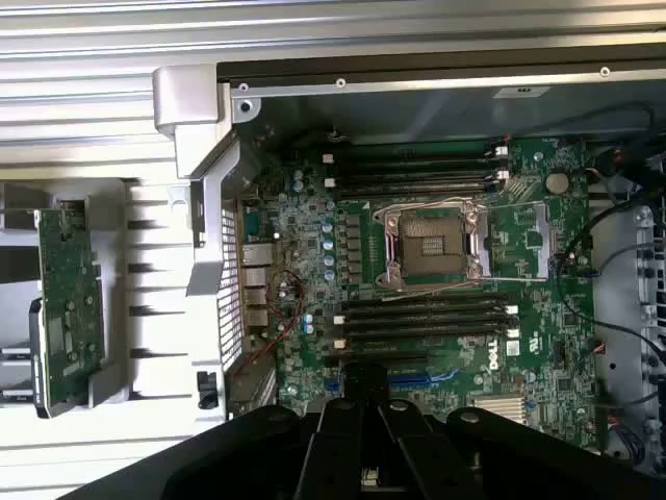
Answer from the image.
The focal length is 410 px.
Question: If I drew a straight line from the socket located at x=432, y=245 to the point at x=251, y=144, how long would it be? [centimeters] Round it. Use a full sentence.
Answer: The socket located at x=432, y=245 and the point at x=251, y=144 are 18 cm apart.

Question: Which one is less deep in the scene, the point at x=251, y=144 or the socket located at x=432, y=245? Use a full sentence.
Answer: In this photo, of the point at x=251, y=144 and the socket located at x=432, y=245, the one closer to the camera is the point at x=251, y=144.

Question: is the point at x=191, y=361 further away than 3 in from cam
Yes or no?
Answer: yes

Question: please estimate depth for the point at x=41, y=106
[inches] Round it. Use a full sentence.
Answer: Measured from the camera, the point at x=41, y=106 is 15 in away.

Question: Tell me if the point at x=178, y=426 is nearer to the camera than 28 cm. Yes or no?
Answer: no

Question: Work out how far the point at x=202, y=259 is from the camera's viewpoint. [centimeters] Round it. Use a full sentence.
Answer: Seen from the camera, the point at x=202, y=259 lies at a depth of 22 cm.

